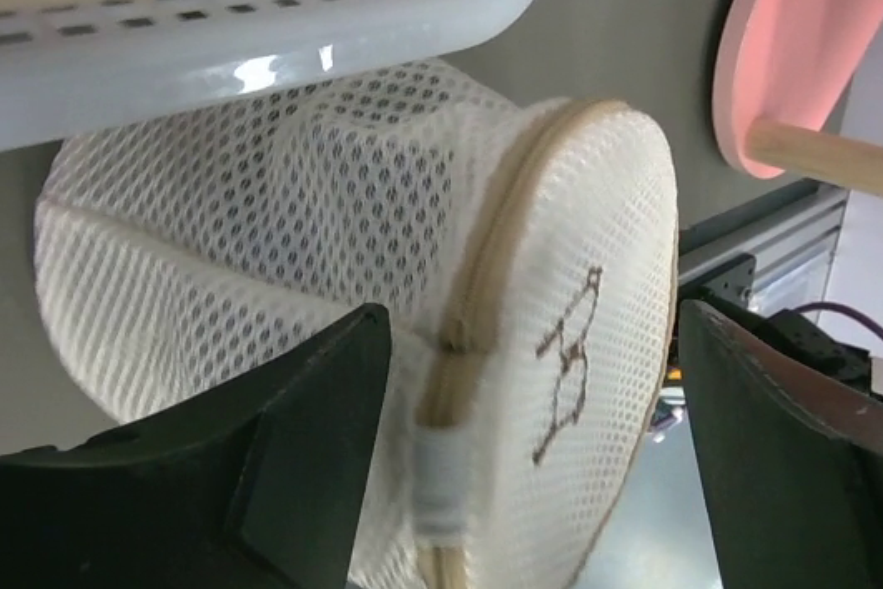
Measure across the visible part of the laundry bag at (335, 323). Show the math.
Actual size ≈ 22.1 cm
Edge pixels: (36, 257), (656, 395)
Size in pixels = √((656 - 36)² + (395 - 257)²) = 635 px
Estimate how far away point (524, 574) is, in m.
0.187
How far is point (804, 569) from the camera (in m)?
0.080
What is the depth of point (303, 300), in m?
0.167
